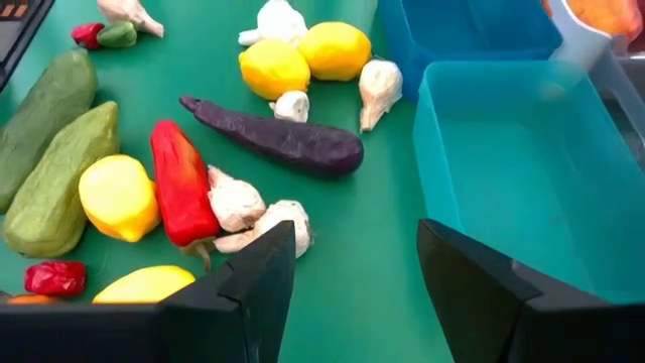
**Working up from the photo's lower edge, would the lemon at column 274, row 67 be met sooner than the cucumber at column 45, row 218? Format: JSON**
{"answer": "no"}

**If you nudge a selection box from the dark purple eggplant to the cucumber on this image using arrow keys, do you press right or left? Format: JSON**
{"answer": "left"}

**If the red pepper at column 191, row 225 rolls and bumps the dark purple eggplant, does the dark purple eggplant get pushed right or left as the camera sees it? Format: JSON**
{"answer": "right"}

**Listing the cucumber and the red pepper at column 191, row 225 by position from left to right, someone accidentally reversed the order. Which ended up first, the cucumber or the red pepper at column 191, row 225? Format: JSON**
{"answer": "the red pepper"}

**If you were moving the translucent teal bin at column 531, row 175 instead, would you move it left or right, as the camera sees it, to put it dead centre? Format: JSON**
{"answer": "left"}

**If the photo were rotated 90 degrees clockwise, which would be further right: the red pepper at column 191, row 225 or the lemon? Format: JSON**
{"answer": "the lemon"}

